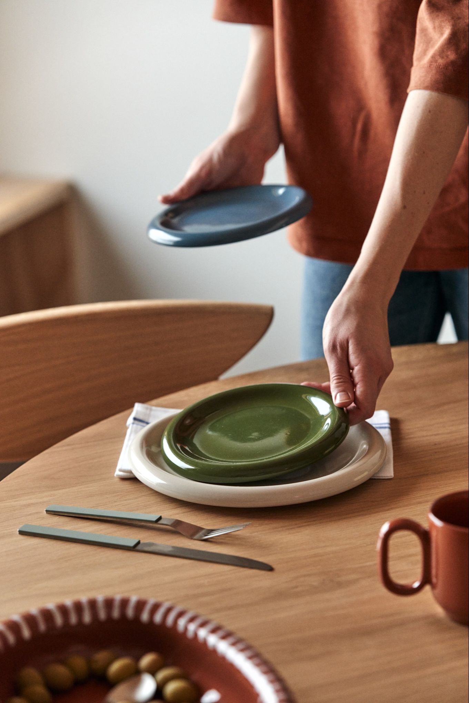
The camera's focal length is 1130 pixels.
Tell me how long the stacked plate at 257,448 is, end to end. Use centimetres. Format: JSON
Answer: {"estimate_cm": 26}
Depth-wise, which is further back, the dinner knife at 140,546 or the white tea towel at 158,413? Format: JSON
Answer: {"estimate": "white tea towel"}
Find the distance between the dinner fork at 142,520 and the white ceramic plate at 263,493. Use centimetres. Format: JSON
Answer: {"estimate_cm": 12}
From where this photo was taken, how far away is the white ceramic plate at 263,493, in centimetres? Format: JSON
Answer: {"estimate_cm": 109}
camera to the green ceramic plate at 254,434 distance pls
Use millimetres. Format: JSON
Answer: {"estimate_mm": 1208}
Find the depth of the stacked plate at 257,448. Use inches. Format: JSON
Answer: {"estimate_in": 46}
